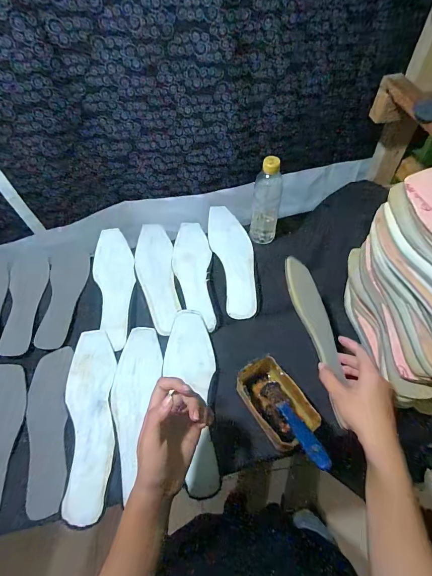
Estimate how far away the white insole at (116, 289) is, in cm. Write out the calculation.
Edges: (108, 229), (121, 350)
Physical size ~ 25.0 cm
Size in pixels = sqrt((121 - 108)**2 + (350 - 229)**2) = 122 px
Focal length ~ 310 px
Depth = focal length * physical size / size in pixels = 310 * 25.0 / 122 = 63.5 cm
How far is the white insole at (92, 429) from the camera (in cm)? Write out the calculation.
Edges: (93, 330), (87, 526)
Physical size ~ 31.6 cm
Size in pixels = sqrt((93 - 87)**2 + (526 - 330)**2) = 196 px
Depth = focal length * physical size / size in pixels = 310 * 31.6 / 196 = 50.0 cm
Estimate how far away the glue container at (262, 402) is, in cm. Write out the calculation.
Edges: (240, 370), (297, 445)
Physical size ~ 14.4 cm
Size in pixels = sqrt((297 - 240)**2 + (445 - 370)**2) = 94 px
Depth = focal length * physical size / size in pixels = 310 * 14.4 / 94 = 47.5 cm
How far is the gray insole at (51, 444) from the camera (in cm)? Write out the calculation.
Edges: (50, 353), (42, 520)
Physical size ~ 26.9 cm
Size in pixels = sqrt((50 - 42)**2 + (520 - 353)**2) = 167 px
Depth = focal length * physical size / size in pixels = 310 * 26.9 / 167 = 49.9 cm
